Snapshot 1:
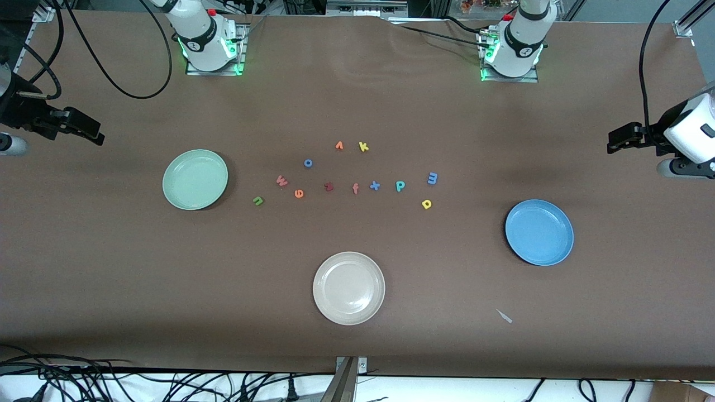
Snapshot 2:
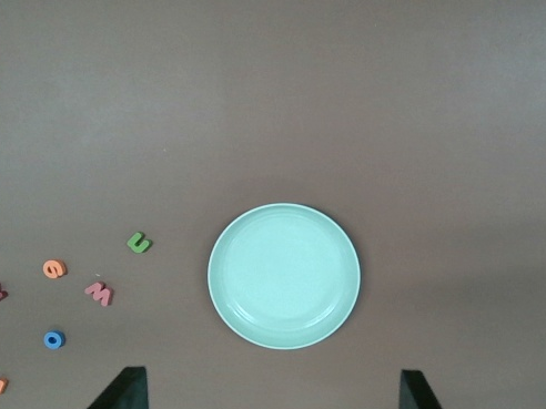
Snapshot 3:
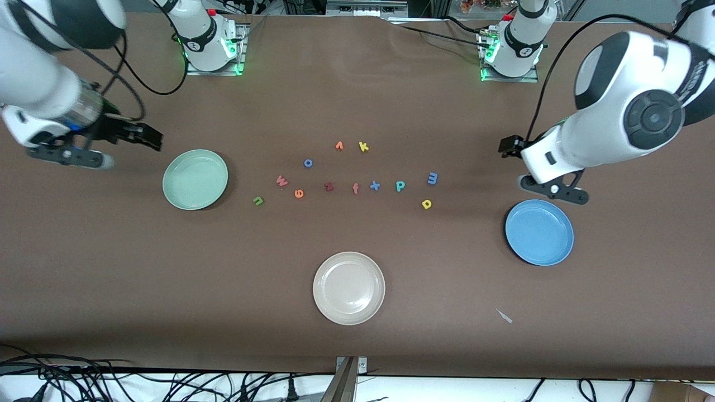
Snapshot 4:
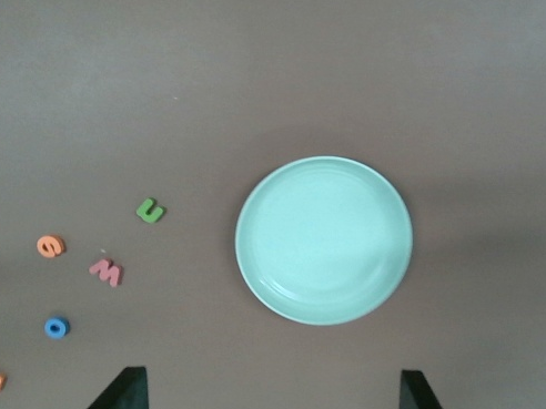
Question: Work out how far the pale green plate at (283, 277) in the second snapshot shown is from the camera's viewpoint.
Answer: 57.7 centimeters from the camera.

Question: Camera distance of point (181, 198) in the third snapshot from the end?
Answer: The camera is 58.0 centimeters from point (181, 198) in the third snapshot from the end.

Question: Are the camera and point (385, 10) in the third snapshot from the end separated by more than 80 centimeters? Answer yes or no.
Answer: No

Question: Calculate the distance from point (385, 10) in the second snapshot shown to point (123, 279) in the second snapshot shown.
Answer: It comes to 49.2 centimeters.

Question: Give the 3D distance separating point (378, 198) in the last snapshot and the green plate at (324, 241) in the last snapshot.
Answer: About 7.9 centimeters apart.

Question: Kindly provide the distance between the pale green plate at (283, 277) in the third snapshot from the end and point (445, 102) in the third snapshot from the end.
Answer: That's roughly 30.9 centimeters.

